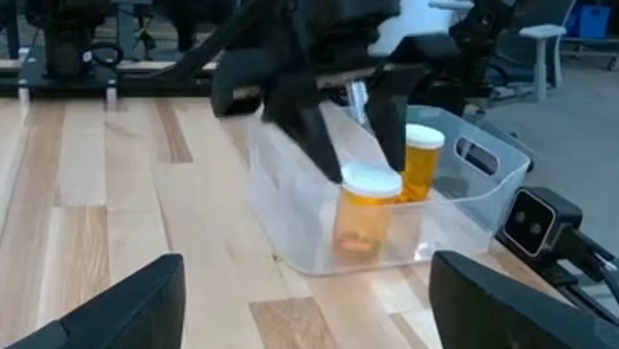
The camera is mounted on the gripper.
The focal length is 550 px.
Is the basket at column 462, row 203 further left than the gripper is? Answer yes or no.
No.
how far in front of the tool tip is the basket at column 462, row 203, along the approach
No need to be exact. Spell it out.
Two hundred eighty-four millimetres.
